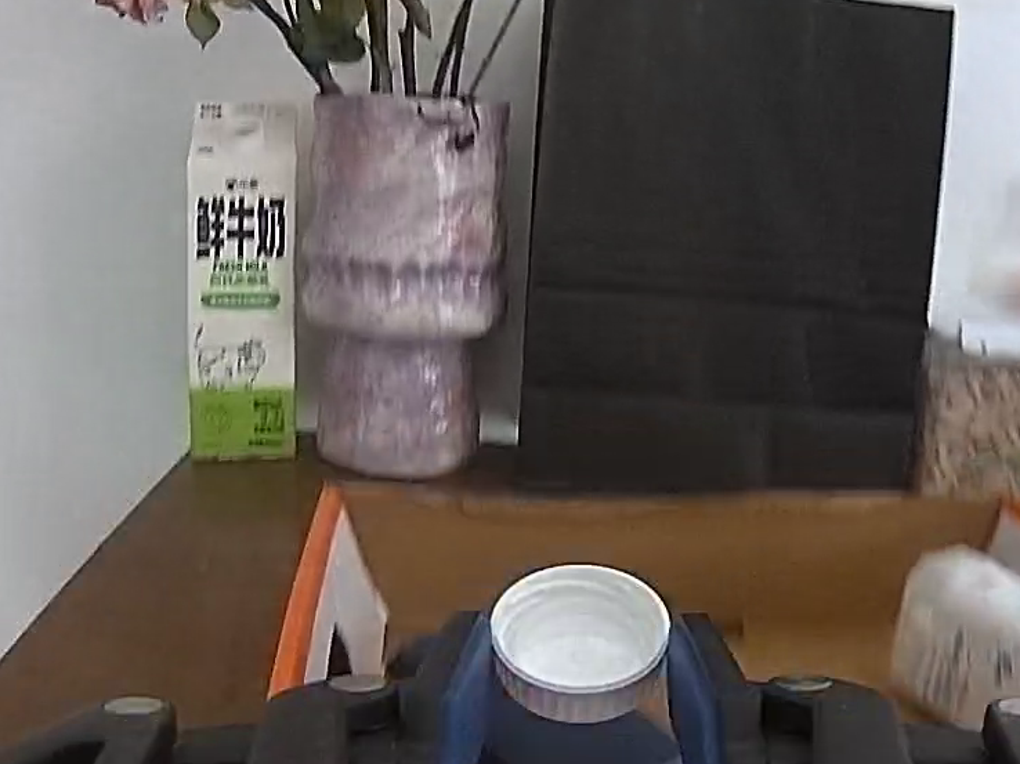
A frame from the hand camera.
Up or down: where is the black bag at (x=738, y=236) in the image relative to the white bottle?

up

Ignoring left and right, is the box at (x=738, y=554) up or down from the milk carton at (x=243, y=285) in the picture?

down

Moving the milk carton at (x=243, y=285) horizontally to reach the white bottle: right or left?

right

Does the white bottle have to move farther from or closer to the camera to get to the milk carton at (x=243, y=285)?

farther

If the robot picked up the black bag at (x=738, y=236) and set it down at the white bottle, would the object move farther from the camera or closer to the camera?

closer

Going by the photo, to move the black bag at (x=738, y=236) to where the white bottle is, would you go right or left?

right

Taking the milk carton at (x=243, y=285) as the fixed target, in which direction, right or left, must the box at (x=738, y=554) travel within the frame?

left

